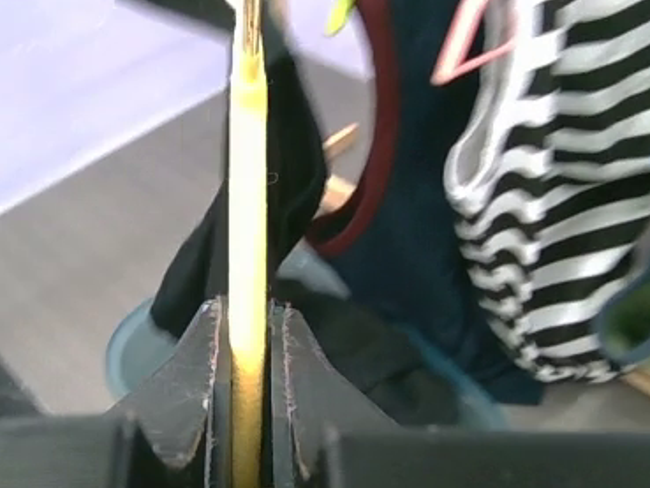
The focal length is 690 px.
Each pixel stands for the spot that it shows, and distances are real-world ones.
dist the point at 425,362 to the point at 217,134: 55 centimetres.
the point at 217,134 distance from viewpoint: 104 centimetres.
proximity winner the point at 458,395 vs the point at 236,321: The point at 236,321.
